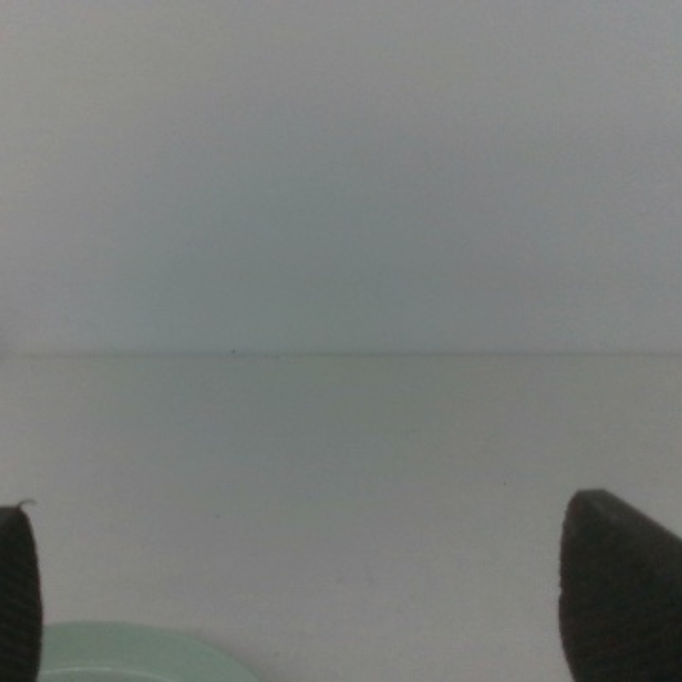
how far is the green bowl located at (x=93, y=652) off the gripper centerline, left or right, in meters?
0.081 m left.
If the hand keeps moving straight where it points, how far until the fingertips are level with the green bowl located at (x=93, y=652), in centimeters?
Roughly 19.9 cm ahead of the tips.
